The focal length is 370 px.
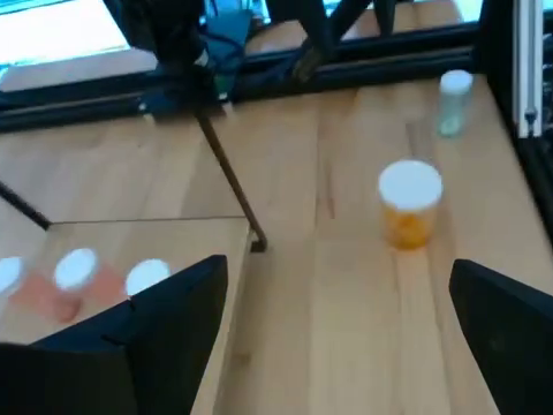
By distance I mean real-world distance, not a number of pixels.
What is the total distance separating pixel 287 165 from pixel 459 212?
0.176 m

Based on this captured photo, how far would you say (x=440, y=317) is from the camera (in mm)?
268

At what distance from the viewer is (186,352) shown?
0.265ft

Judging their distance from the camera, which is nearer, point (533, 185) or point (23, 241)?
point (533, 185)

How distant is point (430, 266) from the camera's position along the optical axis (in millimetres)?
293

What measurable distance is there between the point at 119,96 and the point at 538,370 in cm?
55.8

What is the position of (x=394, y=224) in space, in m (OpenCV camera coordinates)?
(0.091, 0.013, 0.281)

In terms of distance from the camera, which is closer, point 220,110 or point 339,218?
point 339,218

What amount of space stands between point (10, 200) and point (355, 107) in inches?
13.53

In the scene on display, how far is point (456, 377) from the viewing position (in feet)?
0.796

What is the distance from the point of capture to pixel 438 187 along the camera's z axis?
10.17 inches

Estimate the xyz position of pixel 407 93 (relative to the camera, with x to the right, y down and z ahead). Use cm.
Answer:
(15.0, -13.0, 41.7)

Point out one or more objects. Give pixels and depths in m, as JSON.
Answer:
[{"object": "tiny teal bottle", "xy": [453, 98], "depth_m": 0.327}, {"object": "white cap", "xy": [409, 202], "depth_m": 0.258}]

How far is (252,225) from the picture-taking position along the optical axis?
307 mm

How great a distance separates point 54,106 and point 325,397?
20.79 inches

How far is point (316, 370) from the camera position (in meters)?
0.269

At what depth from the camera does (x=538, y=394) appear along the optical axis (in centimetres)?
6.8

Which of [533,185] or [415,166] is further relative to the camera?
[533,185]
